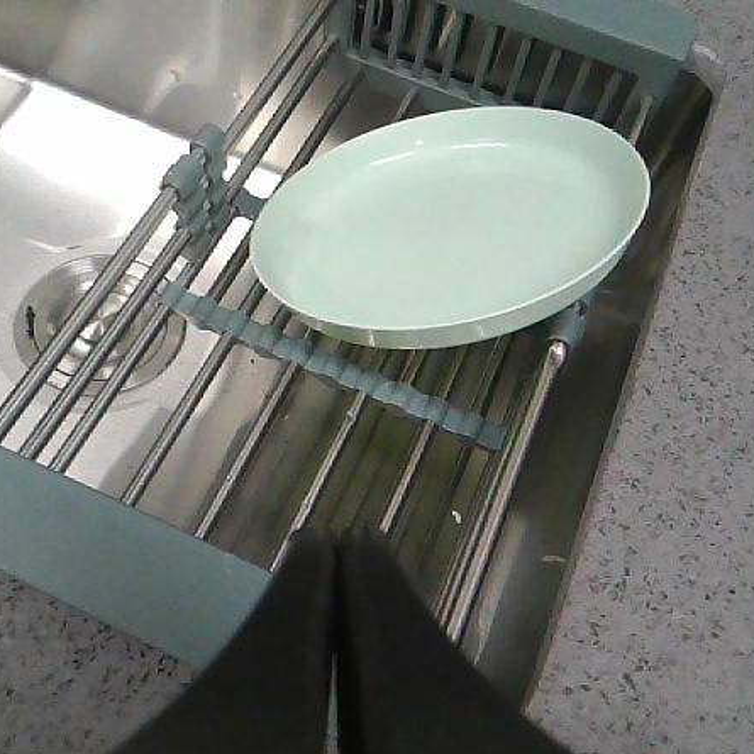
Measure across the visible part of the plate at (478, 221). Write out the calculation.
True span ≈ 17.6 cm
Endpoints: (259, 276), (647, 179)
Span in pixels = √((647 − 259)² + (276 − 179)²) = 400 px
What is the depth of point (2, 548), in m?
0.271
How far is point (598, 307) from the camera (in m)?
0.355
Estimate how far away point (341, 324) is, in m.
0.344
